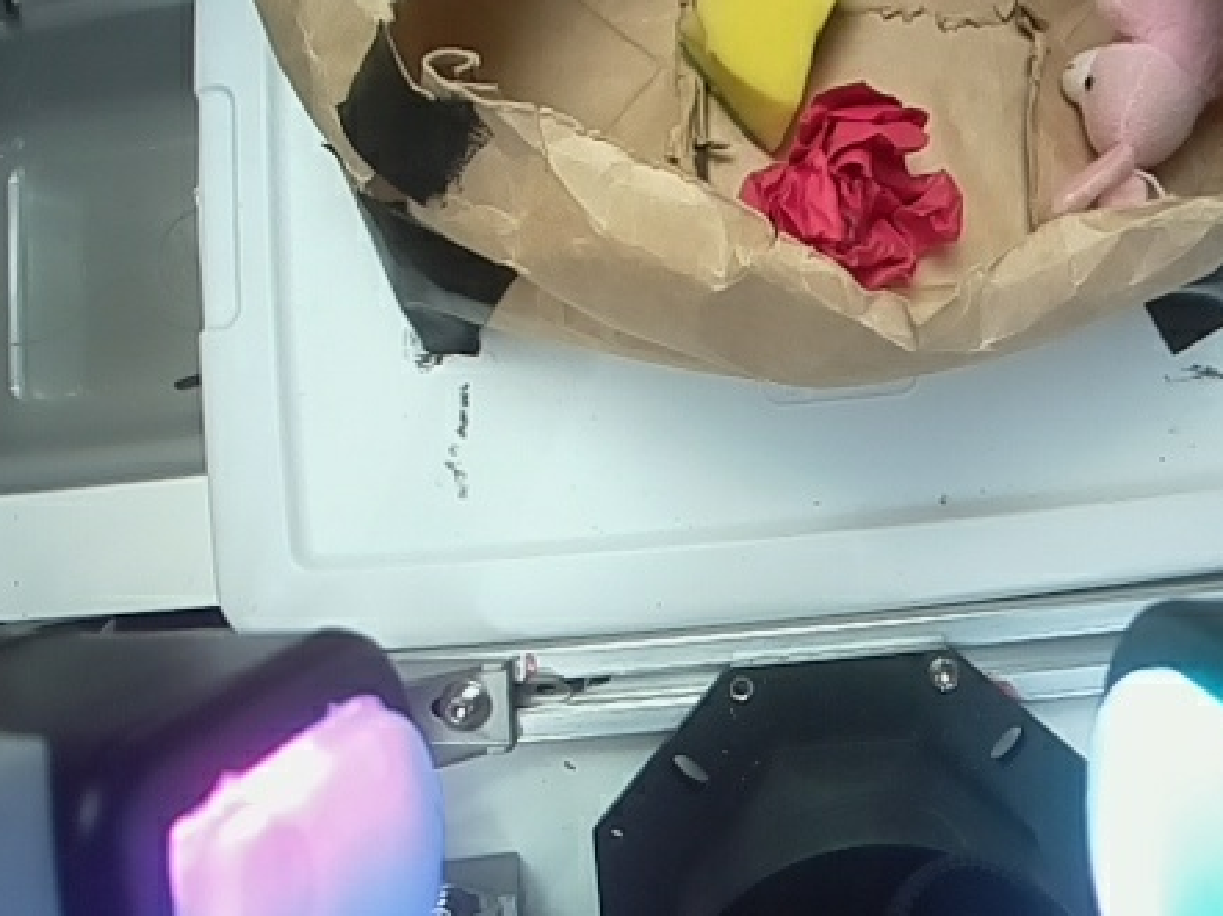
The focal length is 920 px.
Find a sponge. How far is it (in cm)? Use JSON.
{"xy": [770, 20], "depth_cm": 26.4}
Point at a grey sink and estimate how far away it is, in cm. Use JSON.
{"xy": [45, 280], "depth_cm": 31.5}
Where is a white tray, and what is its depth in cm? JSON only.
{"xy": [834, 477], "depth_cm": 28.9}
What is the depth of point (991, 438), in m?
0.290
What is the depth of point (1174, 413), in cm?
28.9
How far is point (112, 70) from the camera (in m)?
0.320
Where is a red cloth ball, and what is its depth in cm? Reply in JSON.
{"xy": [859, 184], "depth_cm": 24.5}
